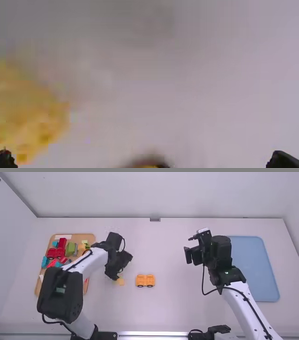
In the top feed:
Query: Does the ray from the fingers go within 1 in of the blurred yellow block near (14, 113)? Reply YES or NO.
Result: NO.
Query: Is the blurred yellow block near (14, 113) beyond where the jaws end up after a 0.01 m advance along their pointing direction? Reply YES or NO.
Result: YES.
